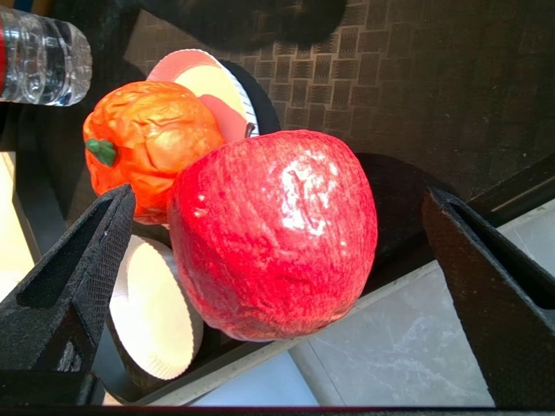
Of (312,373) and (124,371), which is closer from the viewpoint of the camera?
(124,371)

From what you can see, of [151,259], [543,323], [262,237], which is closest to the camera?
[543,323]

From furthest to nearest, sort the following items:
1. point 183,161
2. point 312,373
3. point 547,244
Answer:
point 312,373 → point 547,244 → point 183,161

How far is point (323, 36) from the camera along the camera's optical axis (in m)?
0.167

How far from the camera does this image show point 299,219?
0.375ft

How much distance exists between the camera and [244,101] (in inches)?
7.34

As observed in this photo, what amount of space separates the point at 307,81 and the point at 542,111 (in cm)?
9.0

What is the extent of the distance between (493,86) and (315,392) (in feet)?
4.135

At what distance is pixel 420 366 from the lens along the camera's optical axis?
1.019 m

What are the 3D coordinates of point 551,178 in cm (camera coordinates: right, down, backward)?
(8.2, -0.9, -11.7)

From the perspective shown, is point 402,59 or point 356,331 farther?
point 356,331

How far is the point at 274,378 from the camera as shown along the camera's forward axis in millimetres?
1174

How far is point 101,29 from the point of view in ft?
0.868

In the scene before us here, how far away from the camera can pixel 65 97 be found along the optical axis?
28.1cm

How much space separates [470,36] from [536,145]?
4.4 centimetres

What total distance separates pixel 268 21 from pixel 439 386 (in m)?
1.076

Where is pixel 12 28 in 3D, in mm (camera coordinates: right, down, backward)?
(-181, -123, -238)

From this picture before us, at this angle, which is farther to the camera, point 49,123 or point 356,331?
point 356,331

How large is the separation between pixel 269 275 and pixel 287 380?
1209mm

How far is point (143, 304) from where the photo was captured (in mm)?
276

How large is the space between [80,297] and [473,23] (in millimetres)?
150

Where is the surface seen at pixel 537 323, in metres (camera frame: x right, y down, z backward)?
(0.050, 0.022, -0.075)

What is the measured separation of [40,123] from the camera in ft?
1.157
